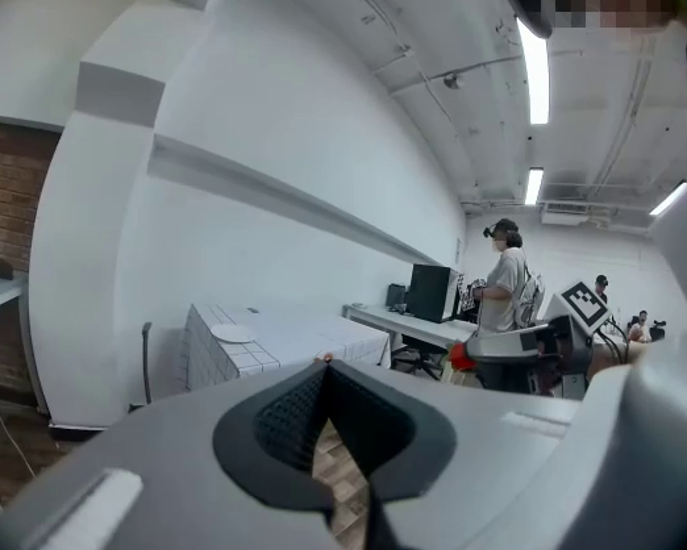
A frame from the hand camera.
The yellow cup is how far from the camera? I can't spot any yellow cup.
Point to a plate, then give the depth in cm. 230,333, 58 cm
